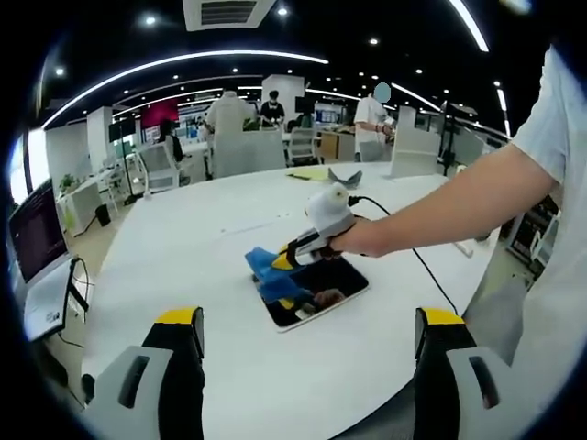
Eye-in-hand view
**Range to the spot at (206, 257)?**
47.6 centimeters.

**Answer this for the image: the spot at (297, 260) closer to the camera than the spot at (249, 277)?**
Yes.

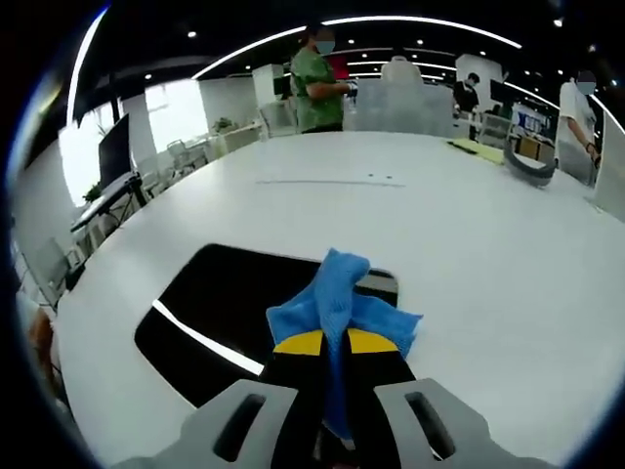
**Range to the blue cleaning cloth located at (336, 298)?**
11.7 centimeters.

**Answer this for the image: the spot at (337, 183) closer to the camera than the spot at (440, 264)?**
No.

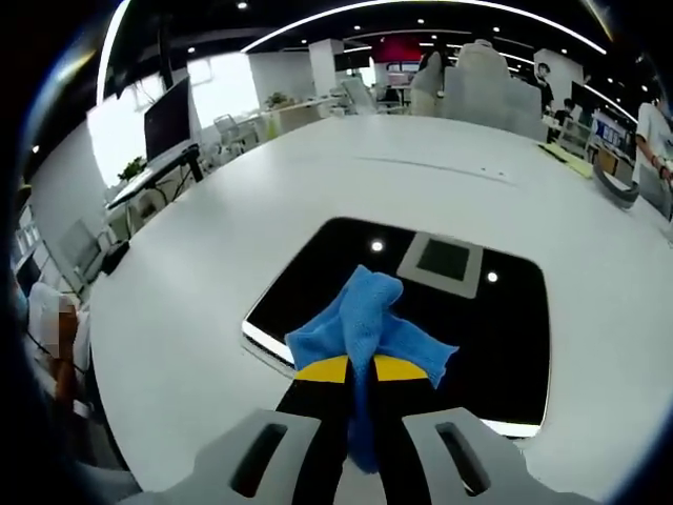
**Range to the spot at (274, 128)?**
313.8 centimeters.

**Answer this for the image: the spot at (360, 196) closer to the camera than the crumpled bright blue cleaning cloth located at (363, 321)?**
No.

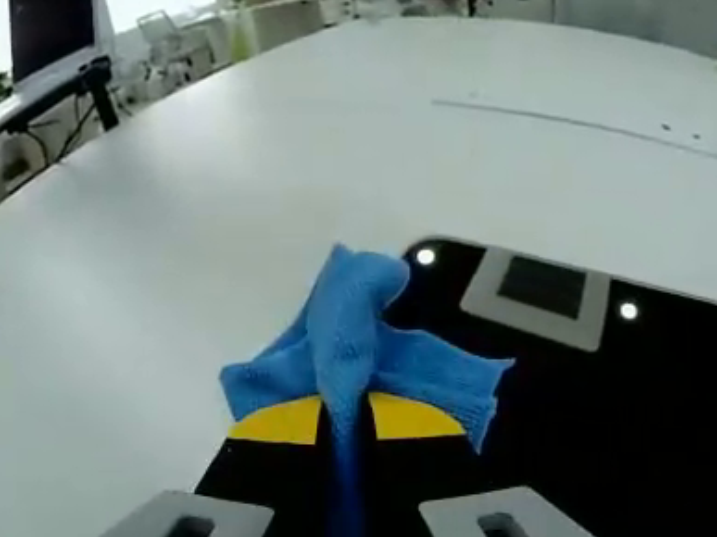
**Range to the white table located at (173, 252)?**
22.6 centimeters.

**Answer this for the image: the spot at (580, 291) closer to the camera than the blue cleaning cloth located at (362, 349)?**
No.

